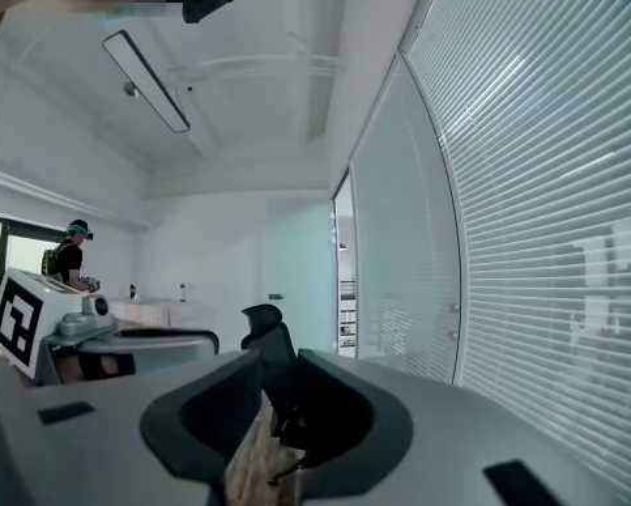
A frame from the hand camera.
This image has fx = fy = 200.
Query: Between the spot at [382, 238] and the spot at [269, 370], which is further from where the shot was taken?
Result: The spot at [382, 238]
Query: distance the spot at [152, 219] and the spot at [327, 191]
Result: 2.84 m
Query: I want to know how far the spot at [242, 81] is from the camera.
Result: 1.84 m
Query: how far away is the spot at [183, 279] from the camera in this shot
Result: 2.49 m
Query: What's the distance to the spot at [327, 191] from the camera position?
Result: 2.91 m
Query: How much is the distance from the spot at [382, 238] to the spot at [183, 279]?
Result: 2.69 m
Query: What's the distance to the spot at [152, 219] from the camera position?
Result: 2.52 m
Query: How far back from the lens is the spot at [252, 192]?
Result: 2.78 m
